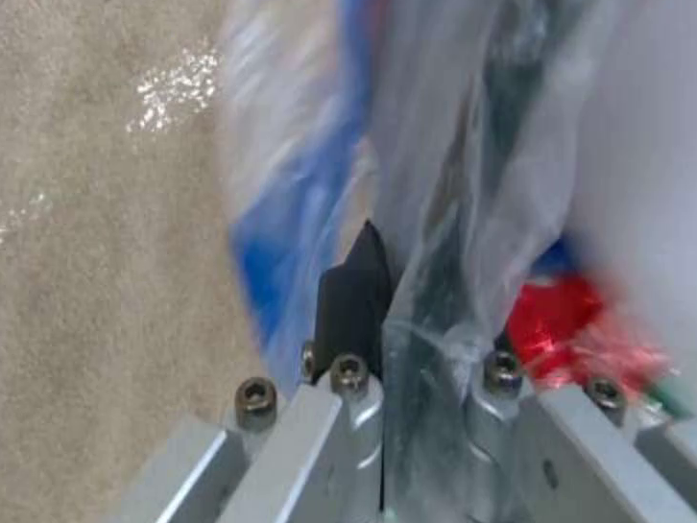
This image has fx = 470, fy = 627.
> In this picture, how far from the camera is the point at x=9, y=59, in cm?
36.9
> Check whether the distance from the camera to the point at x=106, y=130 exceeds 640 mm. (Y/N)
N.
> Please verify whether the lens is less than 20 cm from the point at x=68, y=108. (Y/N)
N.
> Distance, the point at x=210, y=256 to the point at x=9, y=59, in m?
0.192
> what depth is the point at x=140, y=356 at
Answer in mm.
389
